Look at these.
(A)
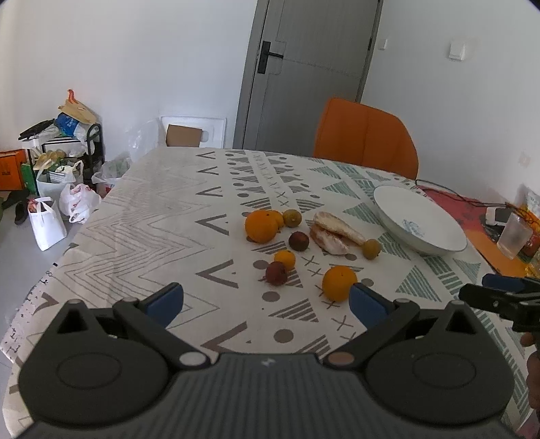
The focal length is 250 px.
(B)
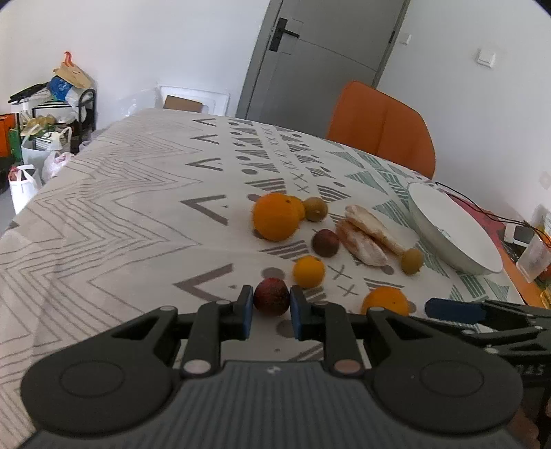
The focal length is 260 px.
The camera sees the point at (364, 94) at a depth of 70.4cm.
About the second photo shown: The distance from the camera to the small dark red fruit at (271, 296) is 14.1cm.
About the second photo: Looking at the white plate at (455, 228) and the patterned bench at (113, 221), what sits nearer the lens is the patterned bench.
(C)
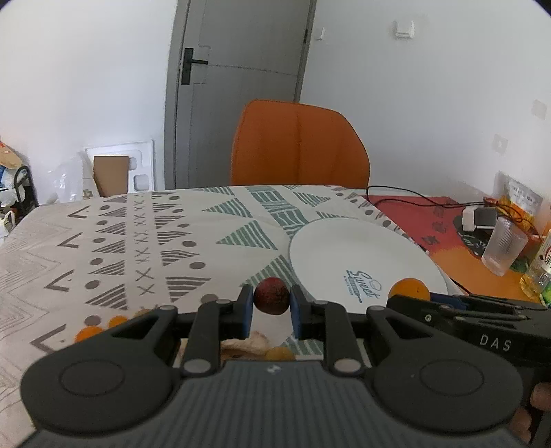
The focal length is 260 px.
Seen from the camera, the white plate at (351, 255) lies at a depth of 33.6cm.
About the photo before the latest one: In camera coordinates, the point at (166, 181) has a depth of 23.8cm.
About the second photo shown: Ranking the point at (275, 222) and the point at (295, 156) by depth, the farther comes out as the point at (295, 156).
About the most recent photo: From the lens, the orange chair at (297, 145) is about 77.0cm away.
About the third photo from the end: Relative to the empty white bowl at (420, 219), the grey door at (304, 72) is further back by 107.6cm.
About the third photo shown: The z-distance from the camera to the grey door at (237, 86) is 140.5cm.
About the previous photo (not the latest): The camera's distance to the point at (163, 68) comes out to 124.1cm.
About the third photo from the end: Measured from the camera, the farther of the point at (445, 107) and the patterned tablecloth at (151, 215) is the point at (445, 107).
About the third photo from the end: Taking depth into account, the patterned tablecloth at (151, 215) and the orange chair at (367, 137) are 84.6cm apart.
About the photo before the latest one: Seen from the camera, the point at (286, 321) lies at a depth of 16.4cm.
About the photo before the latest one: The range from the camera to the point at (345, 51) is 132.9cm.
